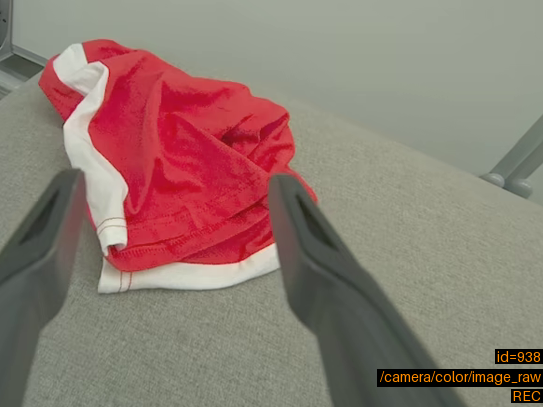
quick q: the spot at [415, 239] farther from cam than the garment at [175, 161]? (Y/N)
Y

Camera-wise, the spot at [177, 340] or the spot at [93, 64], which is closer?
the spot at [177, 340]

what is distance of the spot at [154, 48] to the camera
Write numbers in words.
seventy-nine centimetres

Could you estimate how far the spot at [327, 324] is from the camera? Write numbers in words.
eight centimetres

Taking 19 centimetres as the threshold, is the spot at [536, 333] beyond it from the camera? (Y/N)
Y

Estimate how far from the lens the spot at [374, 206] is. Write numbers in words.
forty-one centimetres

